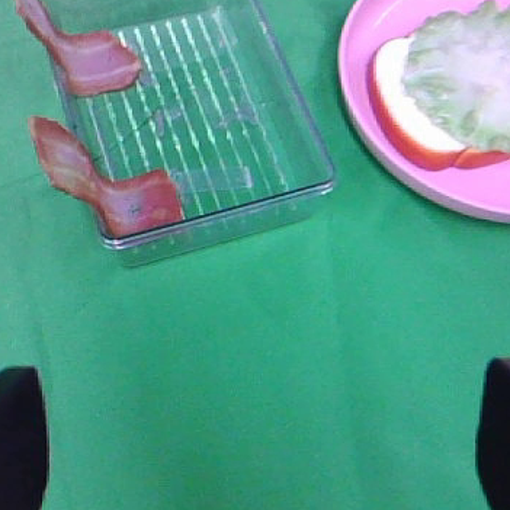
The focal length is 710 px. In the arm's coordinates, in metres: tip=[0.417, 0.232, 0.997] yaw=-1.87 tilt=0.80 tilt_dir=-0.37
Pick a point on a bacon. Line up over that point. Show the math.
Bacon: at (96, 61)
Where the gripper would land: (205, 508)
Offset right in the image ~ -0.082 m
Offset up in the image ~ 0.271 m
Image right, in the arm's axes = (cos(yaw), sin(yaw)) = (cos(-1.87), sin(-1.87)) = (-0.295, -0.956)
Image up, in the arm's axes = (-sin(yaw), cos(yaw)) = (0.956, -0.295)
Move = offset right * image right + offset up * image up = -0.082 * (-0.295, -0.956) + 0.271 * (0.956, -0.295) = (0.283, -0.002) m
New position = tip + move = (0.417, 0.232) + (0.283, -0.002) = (0.700, 0.230) m
Distance to move = sqrt(0.283**2 + (-0.002)**2) = 0.283 m
Lined up to begin with (within 0.02 m)? 0.283 >= 0.02, so no
